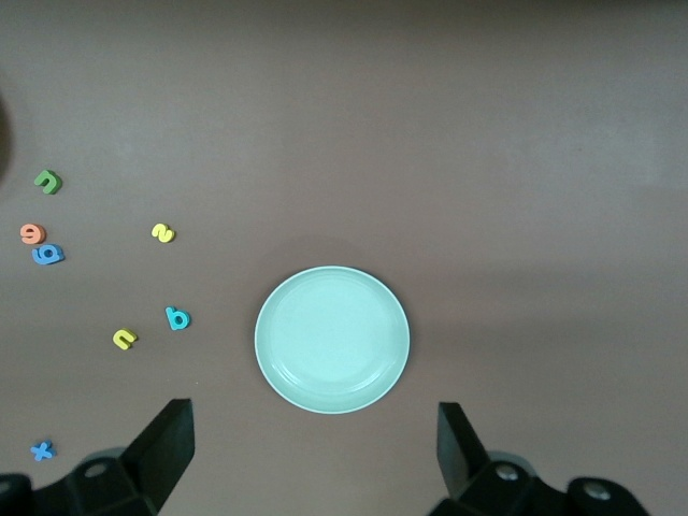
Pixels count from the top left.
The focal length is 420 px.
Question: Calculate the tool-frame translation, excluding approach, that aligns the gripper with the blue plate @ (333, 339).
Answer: 0.003 m left, then 0.090 m down

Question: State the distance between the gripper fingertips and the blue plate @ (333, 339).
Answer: approx 0.392 m

